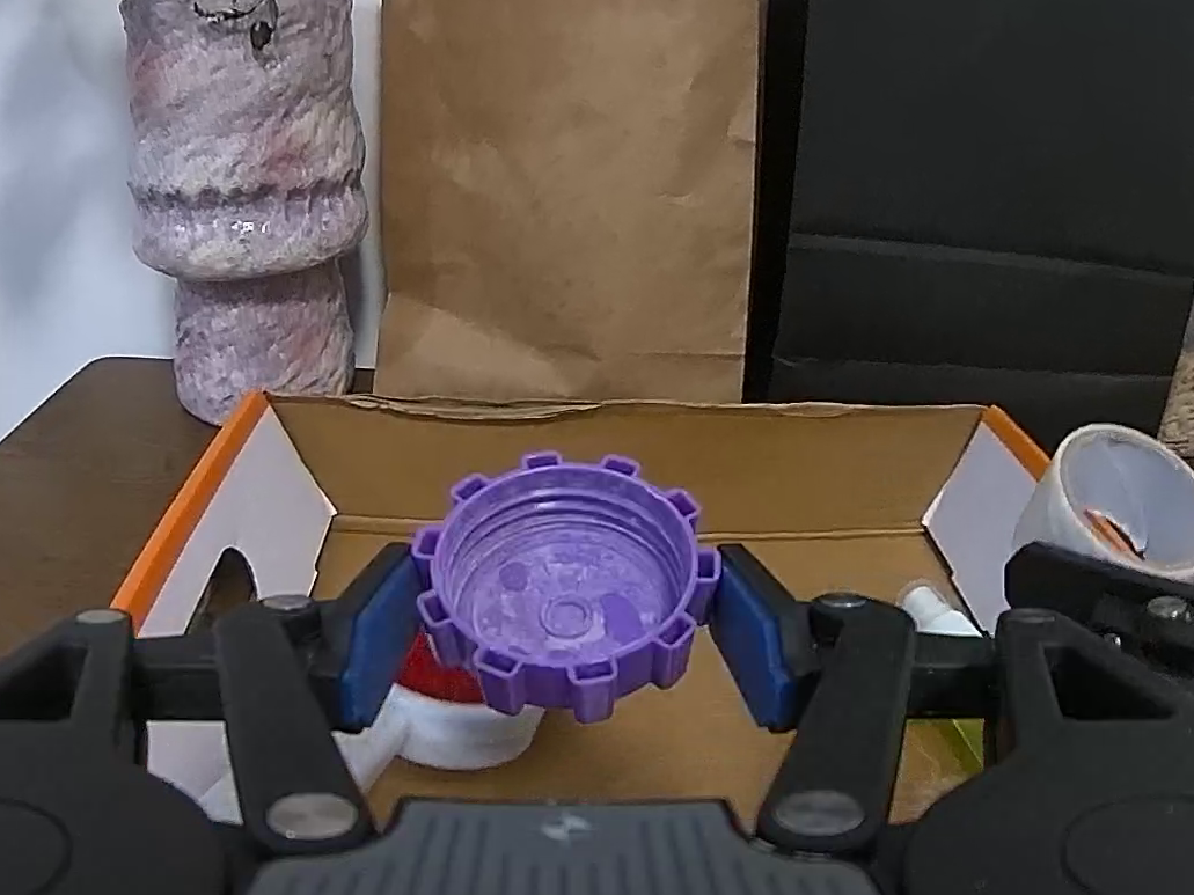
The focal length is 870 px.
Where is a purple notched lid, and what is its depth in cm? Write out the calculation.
Position in the image: (566, 599)
Edge pixels: (423, 580), (712, 596)
Apparent size = √((712 − 423)² + (596 − 580)²) = 289 px
Real size ≈ 4.8 cm
Depth = focal length × real size / apparent size = 870 × 4.8 / 289 = 14.4 cm
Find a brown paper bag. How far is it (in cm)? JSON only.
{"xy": [566, 169], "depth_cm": 43.8}
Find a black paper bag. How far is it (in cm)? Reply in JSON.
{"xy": [1002, 134], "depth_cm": 37.9}
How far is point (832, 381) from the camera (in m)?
0.43
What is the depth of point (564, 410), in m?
0.36
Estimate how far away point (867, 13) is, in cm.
36.5
